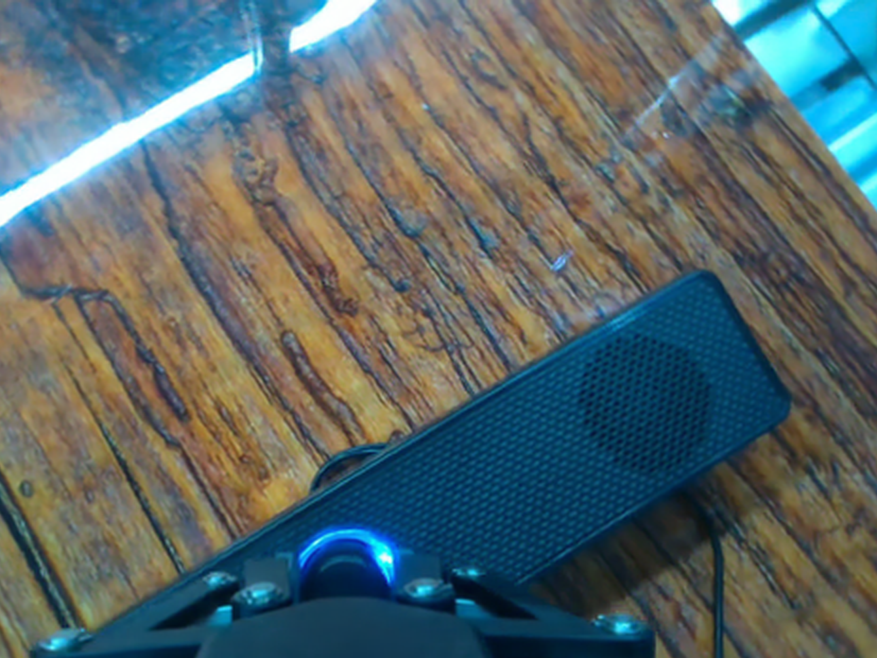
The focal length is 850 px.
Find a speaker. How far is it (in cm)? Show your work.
Location: (607, 424)
Edge pixels: (442, 420), (534, 576)
Size in pixels = sqrt((534 - 442)^2 + (576 - 420)^2) = 181 px
Real size ≈ 5.6 cm
Distance from the camera = focal length * real size / size in pixels = 850 * 5.6 / 181 = 26.3 cm
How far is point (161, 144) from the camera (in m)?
0.346
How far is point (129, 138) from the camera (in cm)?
34.6
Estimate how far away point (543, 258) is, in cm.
34.7
